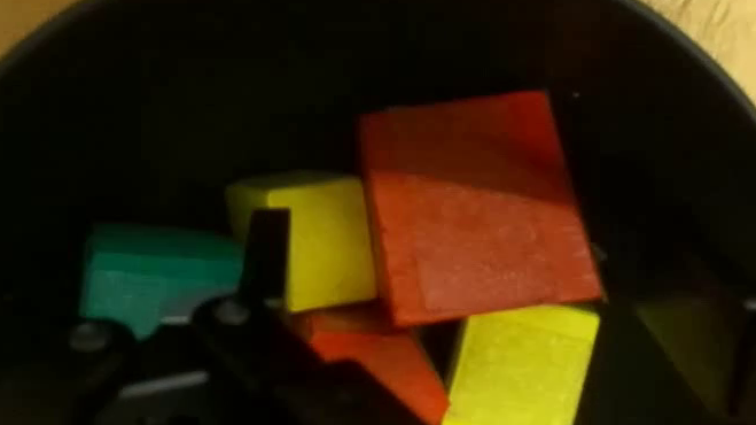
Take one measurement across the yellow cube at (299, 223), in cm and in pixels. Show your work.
Physical size ~ 2.9 cm
Opposite edges: (291, 173), (313, 307)
Apparent size = sqrt((313 - 291)**2 + (307 - 173)**2) = 136 px
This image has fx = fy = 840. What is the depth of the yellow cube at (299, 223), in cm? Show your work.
Distance = focal length * physical size / apparent size = 840 * 2.9 / 136 = 17.9 cm
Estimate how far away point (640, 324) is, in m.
0.205
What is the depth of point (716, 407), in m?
0.136
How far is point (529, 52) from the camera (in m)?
0.164
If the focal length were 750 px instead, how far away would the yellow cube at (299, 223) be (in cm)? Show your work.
Distance = focal length * physical size / apparent size = 750 * 2.9 / 136 = 16.0 cm
